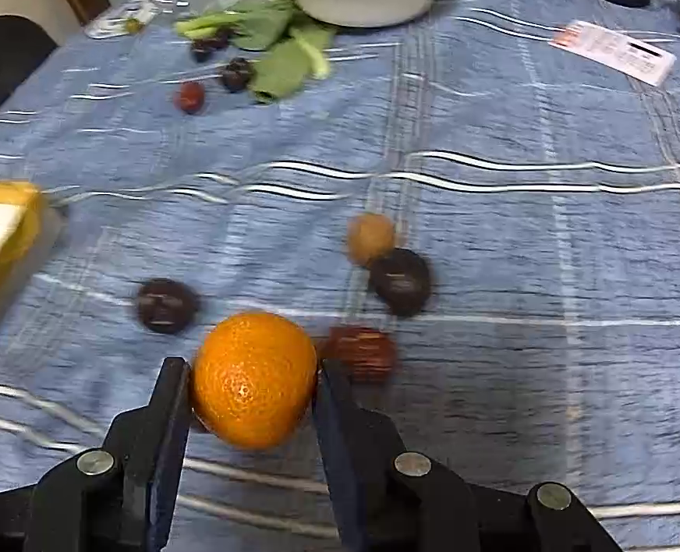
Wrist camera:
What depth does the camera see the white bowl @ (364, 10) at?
12in
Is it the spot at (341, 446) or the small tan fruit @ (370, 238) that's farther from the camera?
the small tan fruit @ (370, 238)
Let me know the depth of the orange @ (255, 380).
4in
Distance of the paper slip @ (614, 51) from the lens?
10in
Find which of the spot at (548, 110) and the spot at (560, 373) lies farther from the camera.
the spot at (548, 110)
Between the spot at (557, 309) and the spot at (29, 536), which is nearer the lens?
the spot at (29, 536)
